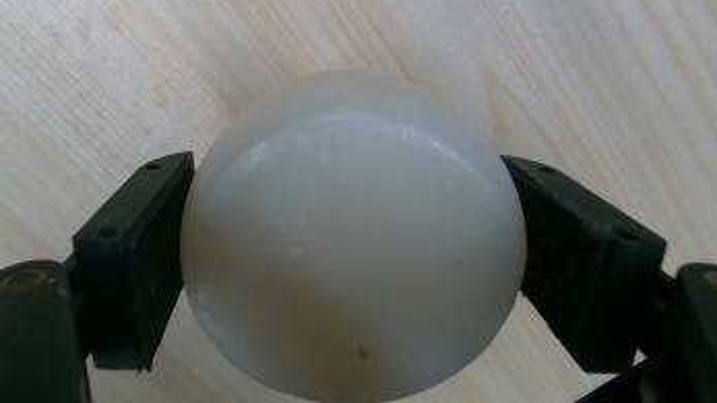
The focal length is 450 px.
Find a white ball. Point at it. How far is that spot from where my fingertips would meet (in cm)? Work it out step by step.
Where the fingertips would meet: pixel (340, 180), depth ~ 11.2 cm
White ball: pixel (352, 234), depth ~ 7.1 cm
Forward = object depth - fingertip depth = 7.1 - 11.2 = -4.1 cm
Right of the fingertips ~ -0.1 cm
Down from the fingertips ~ 0.6 cm
Distance = sqrt(forward**2 + right**2 + down**2) = sqrt((-4.1)**2 + (-0.1)**2 + 0.6**2) = 4.1 cm
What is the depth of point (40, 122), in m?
0.141
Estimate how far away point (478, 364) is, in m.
0.182
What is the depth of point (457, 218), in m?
0.071
